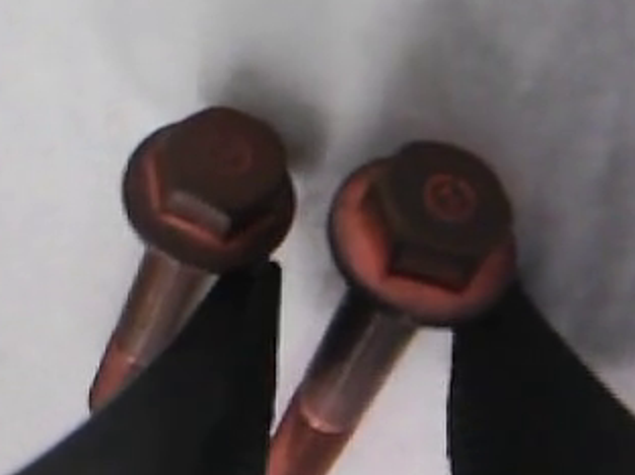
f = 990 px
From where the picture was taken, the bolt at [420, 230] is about 4.0 in away.
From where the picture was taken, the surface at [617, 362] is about 4.7 in away.
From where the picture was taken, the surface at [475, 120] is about 4.3 in away.
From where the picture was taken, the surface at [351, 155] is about 4.8 in away.
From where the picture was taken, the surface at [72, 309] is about 6.8 in away.
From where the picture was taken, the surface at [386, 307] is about 4.1 in away.
